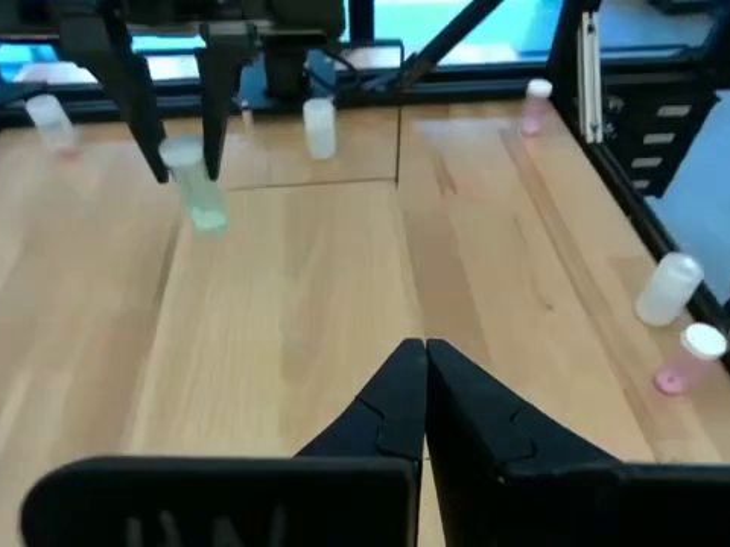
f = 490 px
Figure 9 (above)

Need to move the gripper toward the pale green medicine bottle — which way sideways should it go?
left

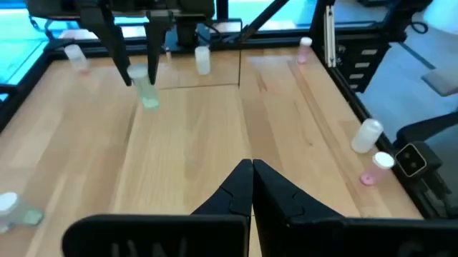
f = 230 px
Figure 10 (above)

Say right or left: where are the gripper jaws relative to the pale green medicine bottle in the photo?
right

